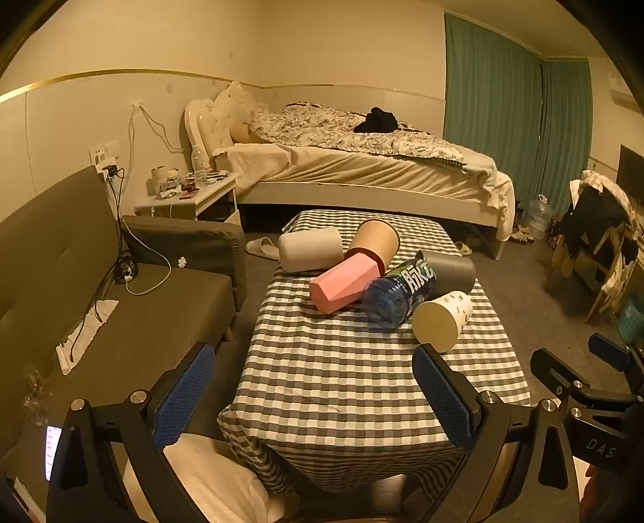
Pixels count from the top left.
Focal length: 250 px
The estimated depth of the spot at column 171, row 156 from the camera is 1.2 meters.
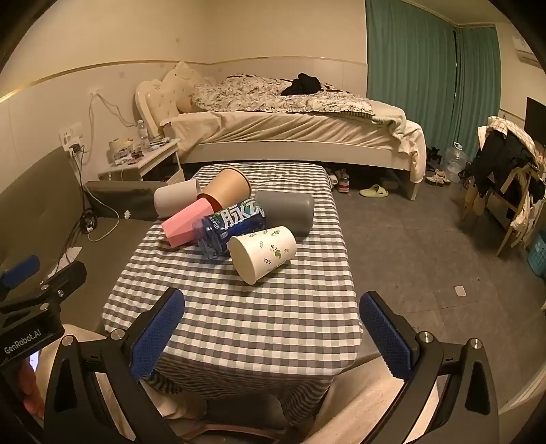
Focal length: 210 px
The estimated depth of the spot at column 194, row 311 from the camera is 0.3 meters.
